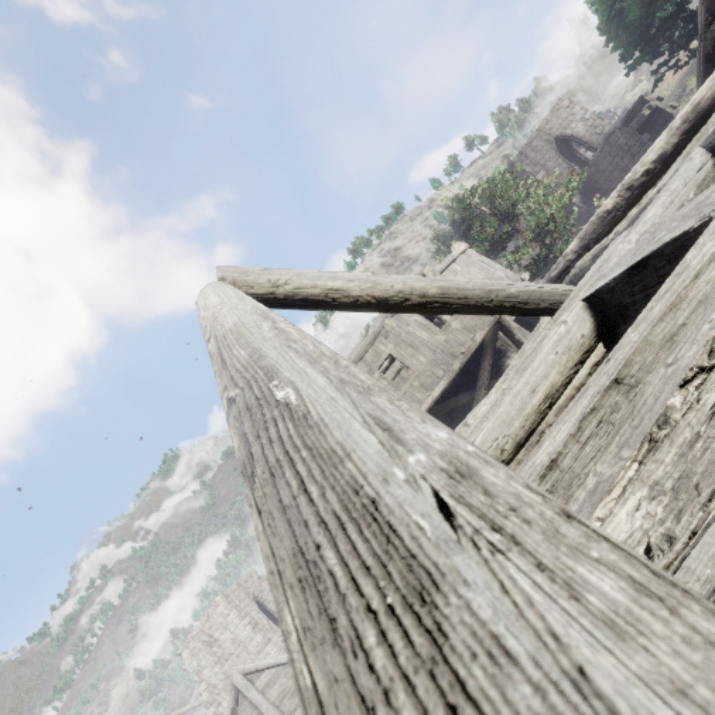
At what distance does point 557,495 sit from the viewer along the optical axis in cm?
188

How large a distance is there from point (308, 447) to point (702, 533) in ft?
3.47

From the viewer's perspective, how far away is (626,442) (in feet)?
5.48

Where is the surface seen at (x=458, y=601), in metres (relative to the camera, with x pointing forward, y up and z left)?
(0.38, -0.21, -0.09)

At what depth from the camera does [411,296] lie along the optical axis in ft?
17.7

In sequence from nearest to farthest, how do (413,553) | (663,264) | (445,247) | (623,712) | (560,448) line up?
(623,712) → (413,553) → (560,448) → (663,264) → (445,247)

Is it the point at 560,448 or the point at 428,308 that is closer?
the point at 560,448

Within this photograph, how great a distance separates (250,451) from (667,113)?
108 feet

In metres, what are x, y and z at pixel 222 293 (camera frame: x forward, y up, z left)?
(3.36, 0.46, 0.98)

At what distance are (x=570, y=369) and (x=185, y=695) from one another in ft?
272

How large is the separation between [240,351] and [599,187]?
3333cm

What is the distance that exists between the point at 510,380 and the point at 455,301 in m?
1.25

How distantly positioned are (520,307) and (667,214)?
1.96 metres

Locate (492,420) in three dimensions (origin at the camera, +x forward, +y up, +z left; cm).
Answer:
(421, -60, -128)

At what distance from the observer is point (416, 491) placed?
0.54 m

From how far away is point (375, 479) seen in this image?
0.59 m

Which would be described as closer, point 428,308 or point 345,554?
point 345,554

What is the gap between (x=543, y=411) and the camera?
4.19 meters

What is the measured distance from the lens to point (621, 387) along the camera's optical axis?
6.30ft

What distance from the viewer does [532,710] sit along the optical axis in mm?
289

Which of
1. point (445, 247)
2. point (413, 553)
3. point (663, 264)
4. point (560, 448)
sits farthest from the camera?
point (445, 247)

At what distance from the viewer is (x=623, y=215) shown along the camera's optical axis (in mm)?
7718

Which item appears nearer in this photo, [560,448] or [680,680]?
[680,680]
